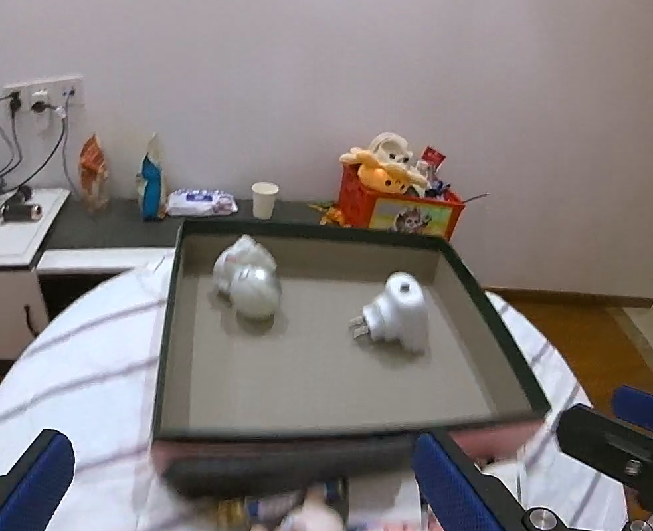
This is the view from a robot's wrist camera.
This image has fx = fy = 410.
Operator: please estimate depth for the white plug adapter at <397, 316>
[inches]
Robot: roughly 13.2 in
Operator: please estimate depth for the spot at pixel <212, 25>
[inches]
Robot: roughly 36.3 in
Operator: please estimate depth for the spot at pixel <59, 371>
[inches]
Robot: roughly 10.0 in
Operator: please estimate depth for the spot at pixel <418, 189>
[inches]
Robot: roughly 46.6 in
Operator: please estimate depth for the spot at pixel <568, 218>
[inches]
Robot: roughly 64.8 in
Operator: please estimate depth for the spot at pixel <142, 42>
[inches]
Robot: roughly 35.1 in
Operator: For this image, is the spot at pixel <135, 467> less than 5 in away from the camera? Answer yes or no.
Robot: no
